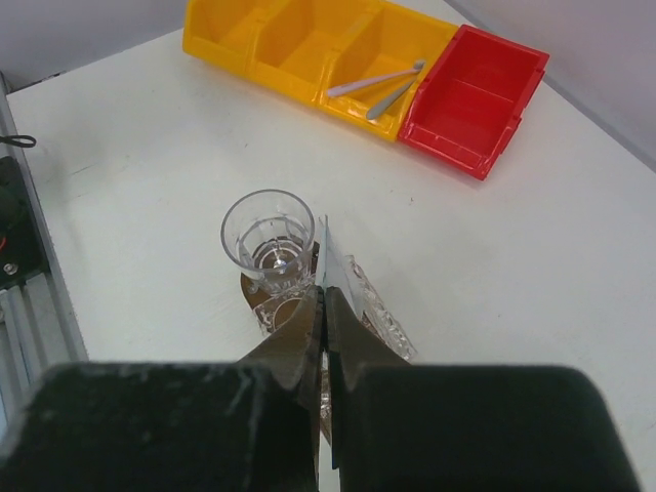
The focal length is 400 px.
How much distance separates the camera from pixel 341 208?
1.631 ft

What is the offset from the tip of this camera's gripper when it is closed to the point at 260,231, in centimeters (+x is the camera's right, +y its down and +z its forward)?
(-7.0, -3.6, 26.3)

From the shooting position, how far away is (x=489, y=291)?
1.456ft

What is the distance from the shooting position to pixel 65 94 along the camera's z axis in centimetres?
60.0

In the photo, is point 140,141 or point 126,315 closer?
point 126,315

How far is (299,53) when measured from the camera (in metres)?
0.62

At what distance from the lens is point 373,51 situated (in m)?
0.59

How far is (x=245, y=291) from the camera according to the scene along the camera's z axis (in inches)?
16.71

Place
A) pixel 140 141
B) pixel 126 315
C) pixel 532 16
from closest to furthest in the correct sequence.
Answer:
pixel 126 315, pixel 140 141, pixel 532 16

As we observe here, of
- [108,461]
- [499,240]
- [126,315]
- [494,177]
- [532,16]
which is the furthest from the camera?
[532,16]

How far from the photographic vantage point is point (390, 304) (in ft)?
1.44

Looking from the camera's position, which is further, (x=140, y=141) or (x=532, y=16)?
(x=532, y=16)

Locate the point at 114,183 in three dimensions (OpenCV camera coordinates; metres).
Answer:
(-0.284, -0.086, 0.522)

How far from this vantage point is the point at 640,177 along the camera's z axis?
50.9cm

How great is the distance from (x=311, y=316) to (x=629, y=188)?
1.833ft

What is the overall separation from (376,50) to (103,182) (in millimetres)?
433

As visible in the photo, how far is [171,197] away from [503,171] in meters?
0.43

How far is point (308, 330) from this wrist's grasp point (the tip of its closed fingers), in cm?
5.1

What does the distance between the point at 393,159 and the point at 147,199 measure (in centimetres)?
32.5

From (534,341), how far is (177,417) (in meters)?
0.46

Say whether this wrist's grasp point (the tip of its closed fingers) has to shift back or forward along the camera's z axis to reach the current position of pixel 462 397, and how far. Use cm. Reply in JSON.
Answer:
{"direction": "back", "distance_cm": 11.7}

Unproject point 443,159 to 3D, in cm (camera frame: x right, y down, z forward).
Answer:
(13.9, -10.9, 48.6)

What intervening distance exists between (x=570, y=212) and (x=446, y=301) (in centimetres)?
20.3

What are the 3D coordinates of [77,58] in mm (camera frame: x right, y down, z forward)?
(-443, -333, 692)

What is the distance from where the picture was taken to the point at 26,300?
45.7 cm

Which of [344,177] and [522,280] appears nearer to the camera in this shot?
[522,280]

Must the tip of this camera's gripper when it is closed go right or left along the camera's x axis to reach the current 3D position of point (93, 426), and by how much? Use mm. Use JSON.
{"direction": "left", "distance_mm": 17}
